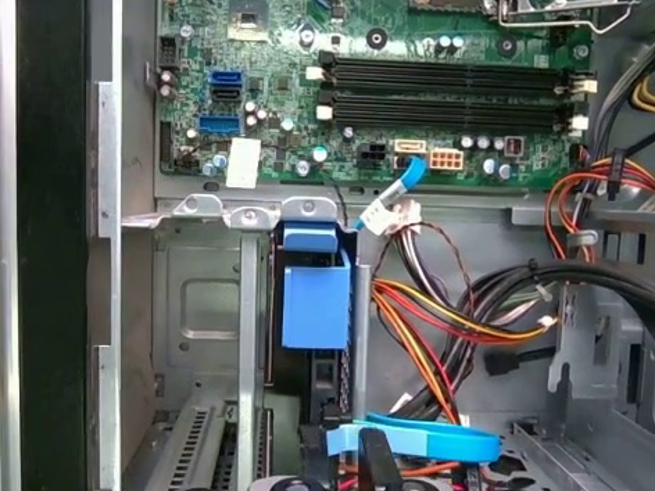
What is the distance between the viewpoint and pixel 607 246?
0.315m

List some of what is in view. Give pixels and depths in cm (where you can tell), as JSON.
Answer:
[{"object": "disk", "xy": [315, 297], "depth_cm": 17.3}, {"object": "flat blue cable", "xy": [412, 434]}]

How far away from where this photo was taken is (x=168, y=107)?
0.982 ft

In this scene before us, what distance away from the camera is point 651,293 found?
0.802 feet

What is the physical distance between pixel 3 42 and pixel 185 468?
25.7 cm

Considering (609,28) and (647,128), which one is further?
(647,128)

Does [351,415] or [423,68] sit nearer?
[351,415]

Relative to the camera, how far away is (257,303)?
0.177m

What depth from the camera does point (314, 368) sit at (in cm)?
18.0

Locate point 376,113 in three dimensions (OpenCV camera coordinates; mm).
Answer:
(27, -73, 305)

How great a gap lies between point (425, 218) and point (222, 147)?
125 millimetres

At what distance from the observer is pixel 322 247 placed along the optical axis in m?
0.169

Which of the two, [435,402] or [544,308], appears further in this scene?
[544,308]

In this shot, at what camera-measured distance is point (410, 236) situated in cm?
31.0

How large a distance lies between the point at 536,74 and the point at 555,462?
0.688 feet

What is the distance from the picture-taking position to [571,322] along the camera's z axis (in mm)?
287

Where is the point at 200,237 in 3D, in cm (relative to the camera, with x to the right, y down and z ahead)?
(-7.5, -0.4, 32.1)

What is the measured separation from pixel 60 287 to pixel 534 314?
281 mm
